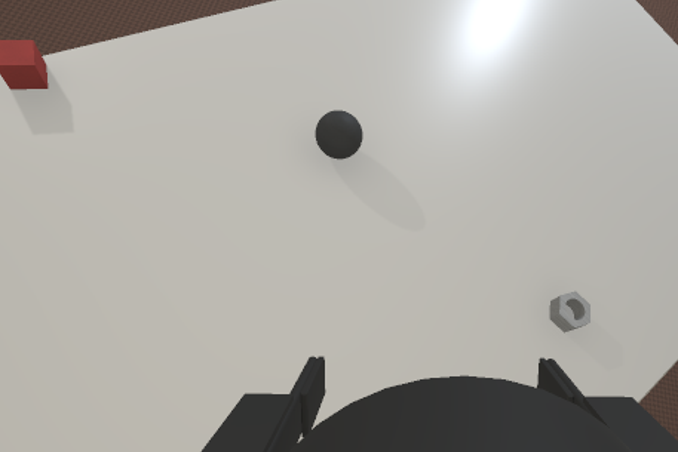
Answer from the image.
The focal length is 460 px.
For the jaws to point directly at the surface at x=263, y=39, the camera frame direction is up.
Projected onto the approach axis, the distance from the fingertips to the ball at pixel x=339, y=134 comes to 0.260 m.
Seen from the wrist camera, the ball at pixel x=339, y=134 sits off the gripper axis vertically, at 0.108 m up.
